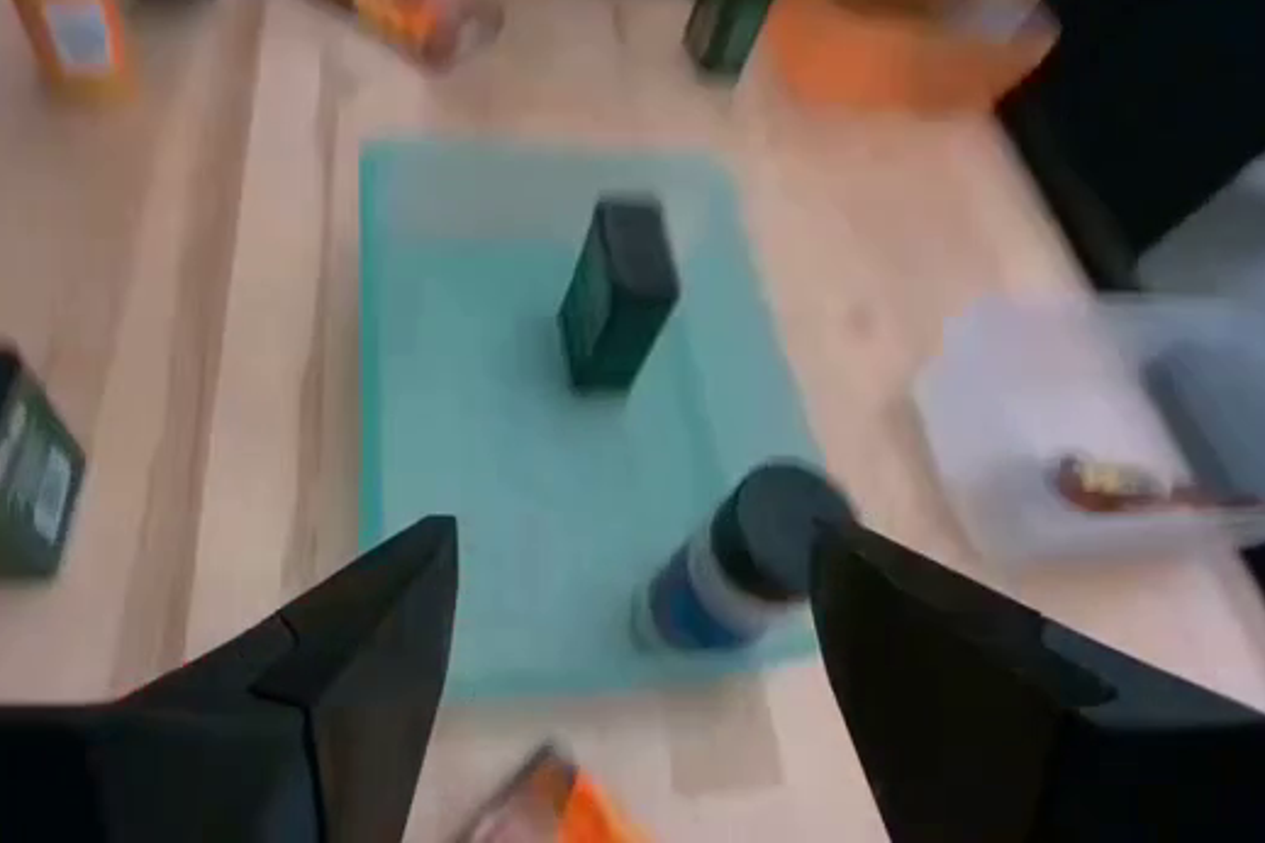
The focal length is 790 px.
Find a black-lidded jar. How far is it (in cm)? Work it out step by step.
Location: (729, 583)
Edge pixels: (703, 529), (788, 609)
Apparent size = √((788 − 703)² + (609 − 529)²) = 117 px
True size ≈ 3.7 cm
Depth = focal length × true size ÷ apparent size = 790 × 3.7 ÷ 117 = 25.0 cm
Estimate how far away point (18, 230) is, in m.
0.379
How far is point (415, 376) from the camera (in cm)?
38.4
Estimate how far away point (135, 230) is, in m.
0.393
